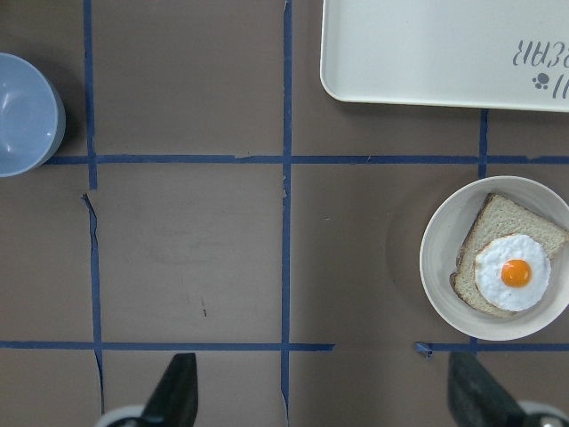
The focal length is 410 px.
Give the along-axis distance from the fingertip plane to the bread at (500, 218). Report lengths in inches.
13 in in the pointing direction.
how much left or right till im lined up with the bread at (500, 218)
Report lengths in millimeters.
Should be 244 mm right.
